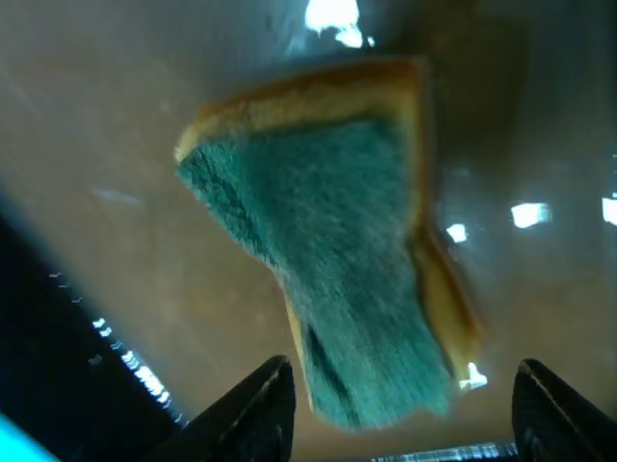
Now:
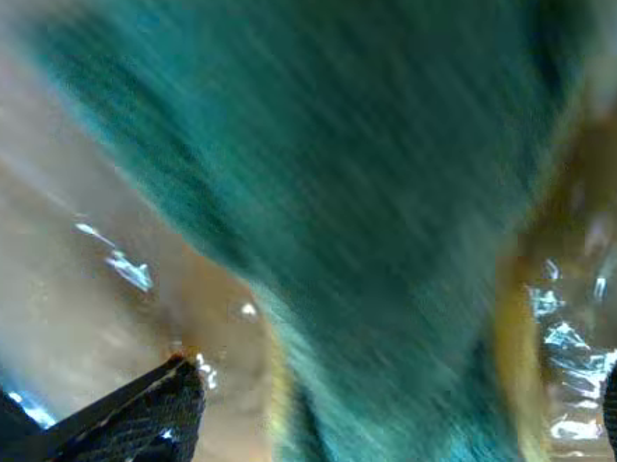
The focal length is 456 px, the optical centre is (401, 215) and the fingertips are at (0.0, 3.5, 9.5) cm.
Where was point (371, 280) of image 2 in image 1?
[325, 253]
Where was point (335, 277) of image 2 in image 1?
[309, 253]
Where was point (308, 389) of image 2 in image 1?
[312, 326]
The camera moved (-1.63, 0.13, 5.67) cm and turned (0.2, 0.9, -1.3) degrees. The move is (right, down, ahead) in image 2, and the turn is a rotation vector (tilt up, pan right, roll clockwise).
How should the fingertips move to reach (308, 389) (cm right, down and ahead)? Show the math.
Same point in image 1: (312, 326)
Lens distortion: small
Corrected for the turn = (312, 326) rotated by (-0.2, -0.9, 1.3) degrees = (302, 326)
Shift in y = 326 − 389 = -63 px
Pixels from centre = 326 − 215 = 111 px
Depth = (focal length × move down − pixels from centre × move ahead) ÷ shift = (456 × 0.13 − 111 × 5.67) ÷ (-63) = (59.28 − 629.37) ÷ (-63) = -570.09 ÷ (-63) = 9.0 cm
Right of the camera = (x − centre x) × depth ÷ focal length = (308 − 401) × 9.0 ÷ 456 = -1.8 cm
Down from the camera = (y − centre y) × depth ÷ focal length = (389 − 215) × 9.0 ÷ 456 = 3.4 cm
Offset = (right, down, depth) − fingertips = (-1.8, 3.4, 9.0) − (0.0, 3.5, 9.5) = (-1.8, -0.1, -0.5) cm
Between the fingers? yes
